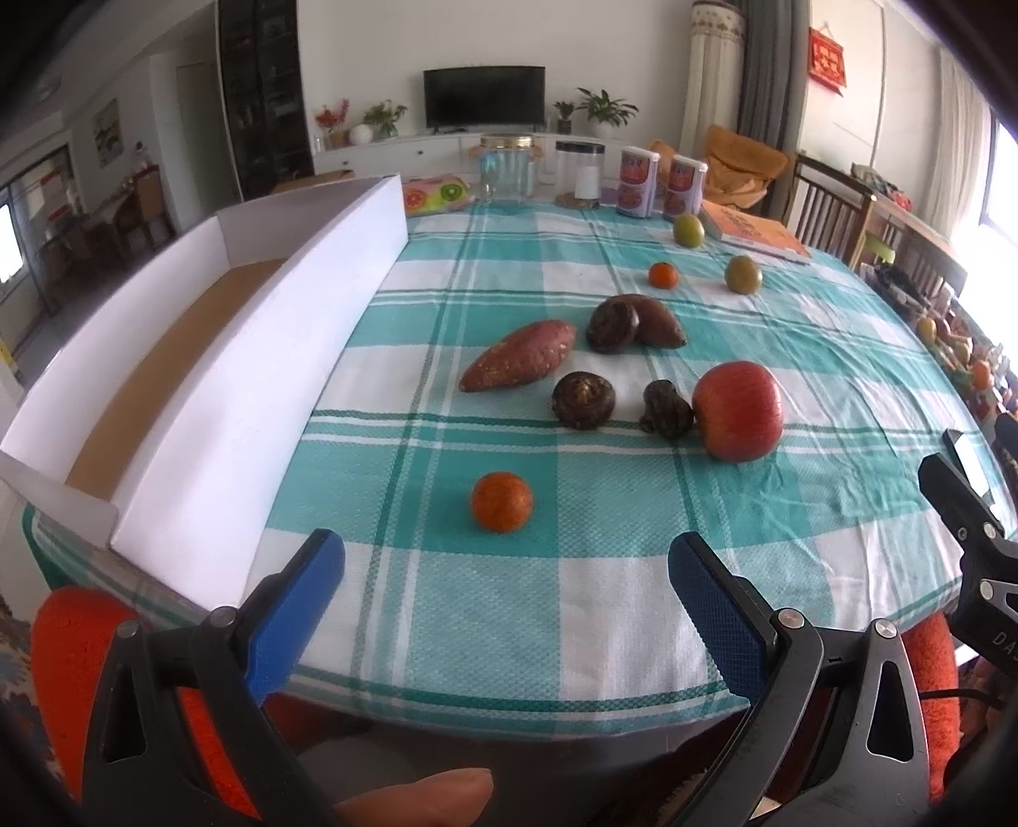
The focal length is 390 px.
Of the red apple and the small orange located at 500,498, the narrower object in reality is the small orange.
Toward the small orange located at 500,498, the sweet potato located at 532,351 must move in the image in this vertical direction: down.
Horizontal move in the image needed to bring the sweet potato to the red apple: right.
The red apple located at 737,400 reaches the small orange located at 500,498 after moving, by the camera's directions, 14.2 cm left, 5.2 cm down and 1.0 cm back.
